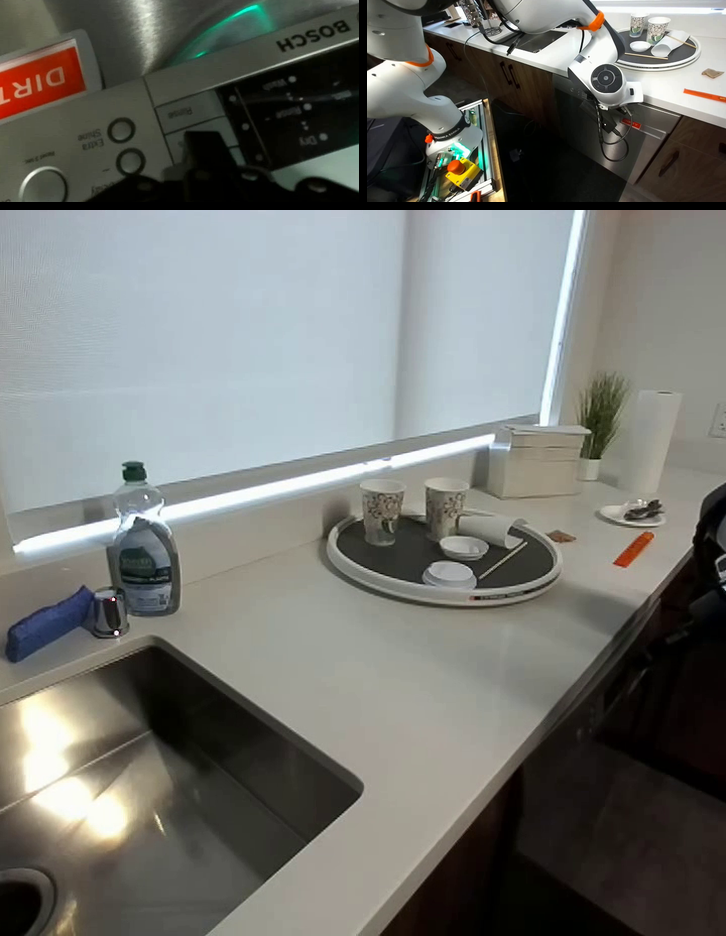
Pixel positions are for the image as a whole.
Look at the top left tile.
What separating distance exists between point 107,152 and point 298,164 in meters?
0.08

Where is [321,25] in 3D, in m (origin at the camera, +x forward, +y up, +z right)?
(0.208, 0.036, 0.067)

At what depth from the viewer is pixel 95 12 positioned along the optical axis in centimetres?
25.6

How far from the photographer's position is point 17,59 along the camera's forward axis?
0.23 metres

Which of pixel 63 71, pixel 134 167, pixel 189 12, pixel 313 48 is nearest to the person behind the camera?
pixel 134 167

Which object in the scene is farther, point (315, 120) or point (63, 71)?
point (63, 71)

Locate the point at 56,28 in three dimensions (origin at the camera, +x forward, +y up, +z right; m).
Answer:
(0.252, 0.046, -0.078)

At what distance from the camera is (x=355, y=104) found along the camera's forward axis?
7.44 inches

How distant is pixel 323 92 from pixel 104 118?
0.10 meters

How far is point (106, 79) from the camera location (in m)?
0.22

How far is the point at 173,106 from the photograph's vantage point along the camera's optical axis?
0.631 ft

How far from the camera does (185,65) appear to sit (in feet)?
0.67

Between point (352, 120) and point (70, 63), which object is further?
point (70, 63)

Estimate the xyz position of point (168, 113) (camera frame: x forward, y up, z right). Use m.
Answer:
(0.191, -0.006, -0.006)

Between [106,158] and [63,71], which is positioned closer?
[106,158]

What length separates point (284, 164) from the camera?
17.8 centimetres

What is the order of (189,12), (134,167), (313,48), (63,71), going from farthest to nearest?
(189,12) > (63,71) > (313,48) > (134,167)

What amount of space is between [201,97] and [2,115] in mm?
106

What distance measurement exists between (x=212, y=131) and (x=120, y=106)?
0.164 feet

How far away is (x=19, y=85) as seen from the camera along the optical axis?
22.1 cm

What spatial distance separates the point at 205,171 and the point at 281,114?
2.66 inches

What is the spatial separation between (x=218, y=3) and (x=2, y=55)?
0.441ft

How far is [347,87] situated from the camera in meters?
0.19
